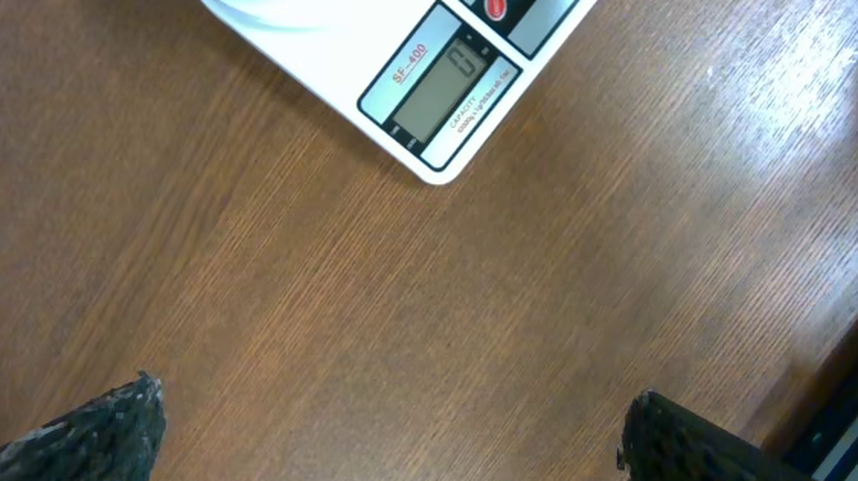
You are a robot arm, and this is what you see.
Q: in the tool frame, how should the end effector translate to align with the scale near (419, 43)? -> Jog 0.9cm to the right and 5.2cm up.
Q: in the tool frame, how should the end effector translate to align with the display near (459, 66)? -> Jog 2.9cm to the right and 4.1cm up.
How far is it, along the gripper's heading, from the fingertips to the display near (459, 66)? -> About 19.0cm, forward only.
How much further along its pointing direction must the tool tip go to reach the level of the scale near (419, 43)? -> 19.3cm along the approach axis.
